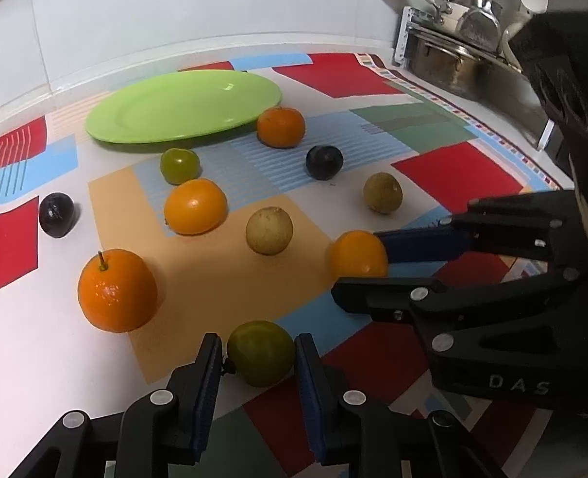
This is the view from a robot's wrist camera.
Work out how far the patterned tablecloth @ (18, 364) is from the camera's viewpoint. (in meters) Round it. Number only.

0.10

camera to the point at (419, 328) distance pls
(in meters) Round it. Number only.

0.09

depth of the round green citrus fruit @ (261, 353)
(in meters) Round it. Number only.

0.10

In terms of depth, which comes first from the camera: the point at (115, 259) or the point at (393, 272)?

point at (115, 259)

